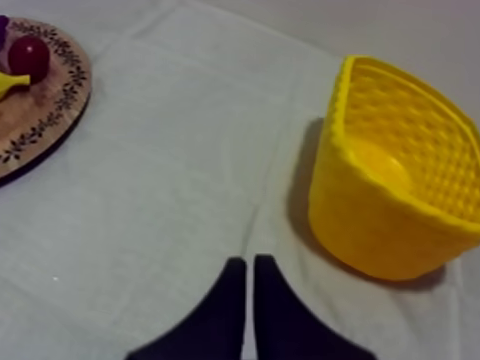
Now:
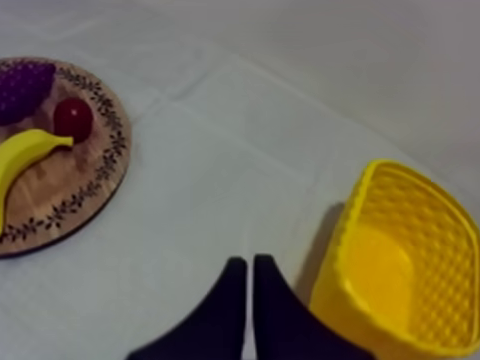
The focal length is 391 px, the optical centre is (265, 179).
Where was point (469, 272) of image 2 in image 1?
[472, 164]
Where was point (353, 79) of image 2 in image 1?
[314, 7]
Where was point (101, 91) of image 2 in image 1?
[57, 36]
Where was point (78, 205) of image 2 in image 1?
[38, 136]
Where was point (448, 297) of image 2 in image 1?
[455, 193]
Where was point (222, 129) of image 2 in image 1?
[186, 60]
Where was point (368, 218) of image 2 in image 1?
[353, 128]
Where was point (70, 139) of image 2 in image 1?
[27, 78]
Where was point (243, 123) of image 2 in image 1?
[207, 54]
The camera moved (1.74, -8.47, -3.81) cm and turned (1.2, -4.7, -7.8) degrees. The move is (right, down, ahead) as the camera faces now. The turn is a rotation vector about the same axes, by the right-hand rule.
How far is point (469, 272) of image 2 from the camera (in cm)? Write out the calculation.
Match in image 1: (472, 164)
Lens distortion: too large to triangulate
Depth by eye ≈ 39.8 cm
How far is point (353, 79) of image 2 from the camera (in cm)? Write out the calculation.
Match in image 1: (314, 7)
Lens distortion: too large to triangulate
Depth by eye ≈ 61.3 cm
